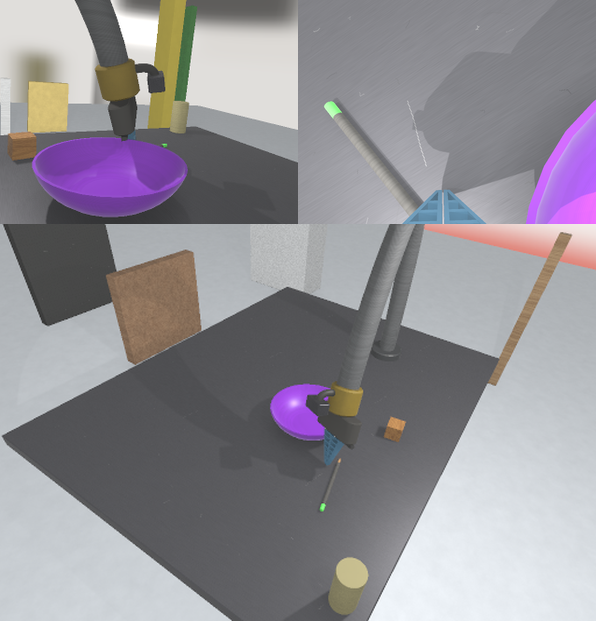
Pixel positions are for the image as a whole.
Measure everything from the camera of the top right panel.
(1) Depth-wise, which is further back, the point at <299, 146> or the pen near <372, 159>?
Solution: the point at <299, 146>
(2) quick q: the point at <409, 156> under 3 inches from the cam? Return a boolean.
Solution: false
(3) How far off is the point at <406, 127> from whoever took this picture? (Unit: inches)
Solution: 5.6 inches
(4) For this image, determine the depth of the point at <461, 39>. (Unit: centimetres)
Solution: 14.7 centimetres
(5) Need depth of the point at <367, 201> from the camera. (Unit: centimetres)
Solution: 13.6 centimetres
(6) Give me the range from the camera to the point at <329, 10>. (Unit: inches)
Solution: 7.2 inches
